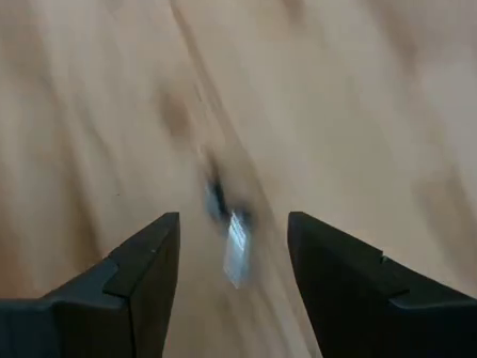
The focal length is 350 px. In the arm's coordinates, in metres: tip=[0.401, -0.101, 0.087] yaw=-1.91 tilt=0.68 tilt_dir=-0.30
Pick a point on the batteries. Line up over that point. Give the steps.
Batteries: at (235, 252)
Going straight down, the gripper lands at: (230, 256)
Gap right in the image ≈ 0.002 m
Gap up in the image ≈ 0.002 m
Image right, in the arm's axes = (cos(yaw), sin(yaw)) = (cos(-1.91), sin(-1.91)) = (-0.333, -0.943)
Image up, in the arm's axes = (-sin(yaw), cos(yaw)) = (0.943, -0.333)
Move = gap right × image right + gap up × image up = 0.002 × (-0.333, -0.943) + 0.002 × (0.943, -0.333) = (0.001, -0.003) m
Target = tip + move = (0.401, -0.101) + (0.001, -0.003) = (0.402, -0.104) m
Distance to move = √(0.001² + (-0.003)²) = 0.003 m
Already lined up (within 0.02 m)? 0.003 < 0.02, so yes
